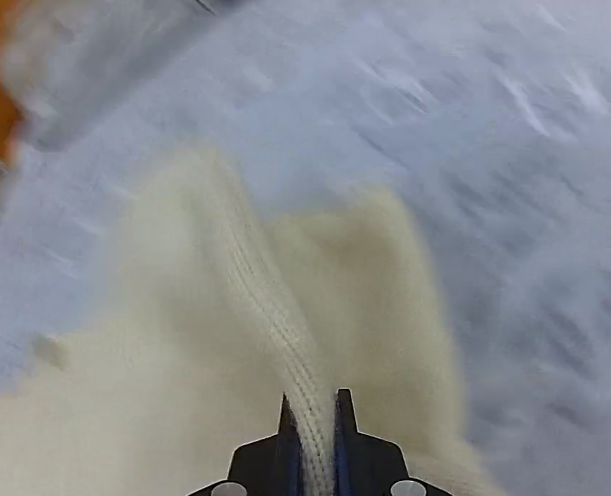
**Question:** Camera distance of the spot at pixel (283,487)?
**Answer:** 3.0 inches

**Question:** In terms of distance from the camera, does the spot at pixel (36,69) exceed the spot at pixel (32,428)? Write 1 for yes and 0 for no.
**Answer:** 1

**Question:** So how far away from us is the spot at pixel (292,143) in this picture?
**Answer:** 15.5 inches

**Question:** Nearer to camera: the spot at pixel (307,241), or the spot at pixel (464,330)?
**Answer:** the spot at pixel (464,330)

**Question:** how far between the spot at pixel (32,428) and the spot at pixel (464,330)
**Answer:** 13.9 inches

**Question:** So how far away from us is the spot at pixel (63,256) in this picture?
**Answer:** 20.9 inches

